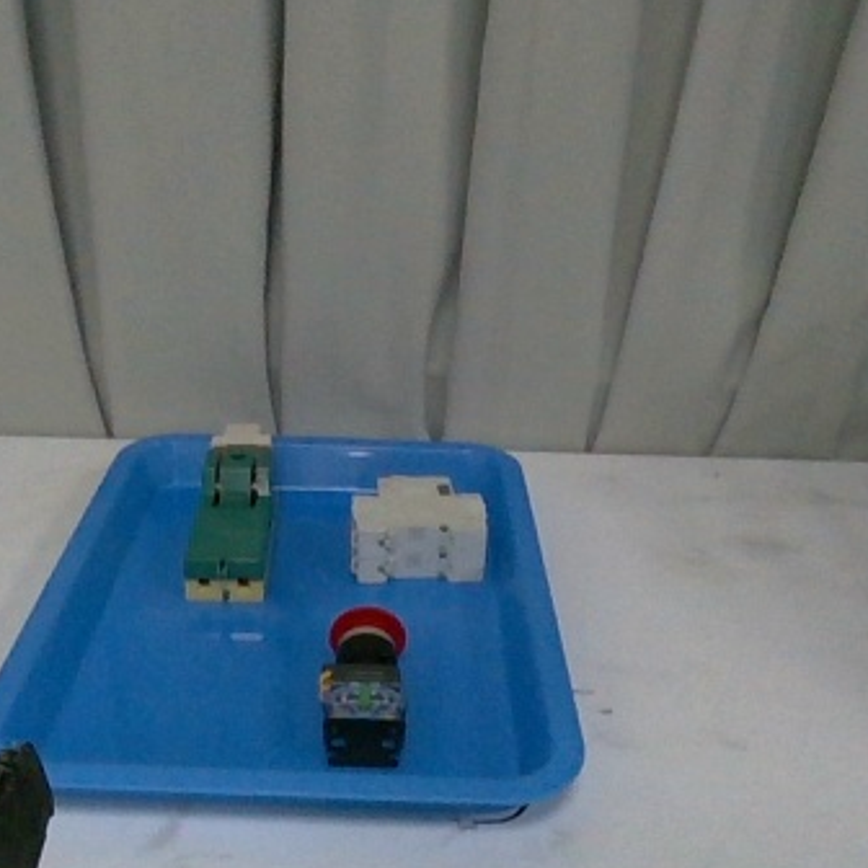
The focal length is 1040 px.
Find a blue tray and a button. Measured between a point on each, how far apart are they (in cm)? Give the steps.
Blue tray: pixel (148, 680), depth ≈ 52.0 cm
Button: pixel (365, 675), depth ≈ 47.0 cm
Difference across the image ≈ 10.9 cm
Depth difference = 52.0 − 47.0 = 5.0 cm
Straight-line distance = √(difference across the image² + depth difference²) = √(10.9² + 5.0²) = 12.0 cm
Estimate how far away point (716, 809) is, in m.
0.45
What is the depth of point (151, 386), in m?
0.72
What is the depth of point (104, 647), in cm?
54.3
